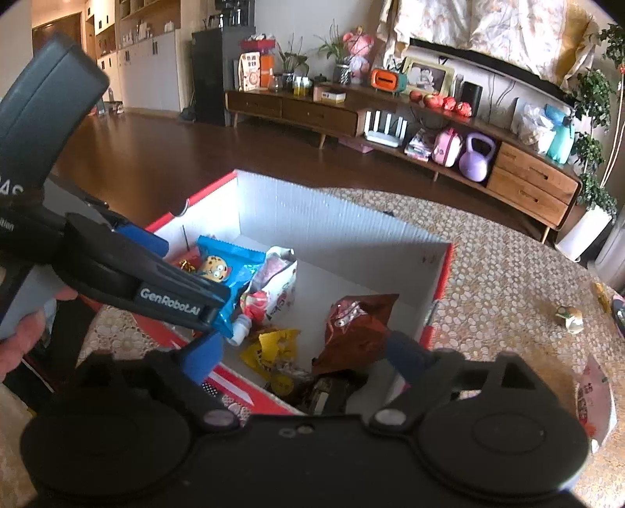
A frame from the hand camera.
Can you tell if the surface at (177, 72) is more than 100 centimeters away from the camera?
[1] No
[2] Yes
[2] Yes
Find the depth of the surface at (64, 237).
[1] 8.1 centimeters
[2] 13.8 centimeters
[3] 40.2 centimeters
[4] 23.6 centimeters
[1] 8.1 centimeters
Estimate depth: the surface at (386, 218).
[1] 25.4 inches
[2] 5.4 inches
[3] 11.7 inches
[3] 11.7 inches
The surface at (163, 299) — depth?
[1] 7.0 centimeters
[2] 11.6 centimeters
[2] 11.6 centimeters
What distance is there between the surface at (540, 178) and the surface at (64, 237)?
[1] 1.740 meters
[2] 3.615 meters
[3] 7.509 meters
[1] 1.740 meters
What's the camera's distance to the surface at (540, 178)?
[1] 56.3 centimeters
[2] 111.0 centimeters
[2] 111.0 centimeters
